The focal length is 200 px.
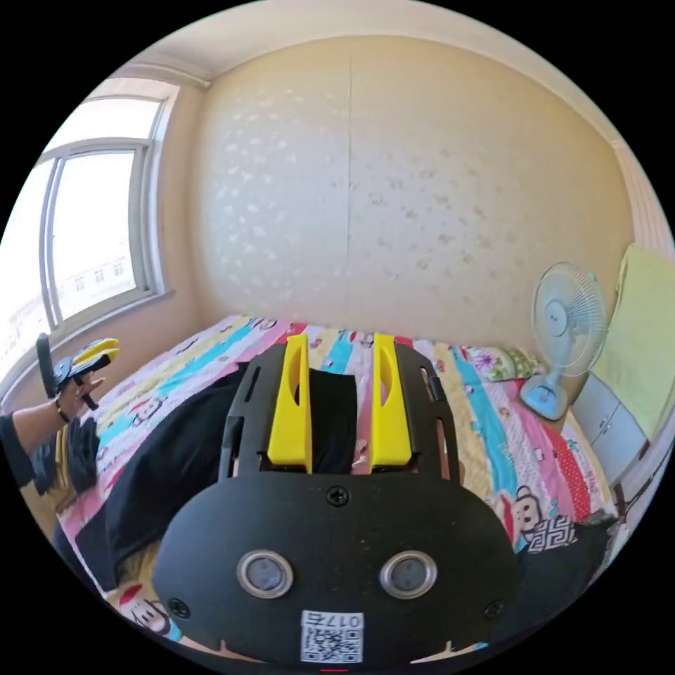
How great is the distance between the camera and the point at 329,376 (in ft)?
2.564
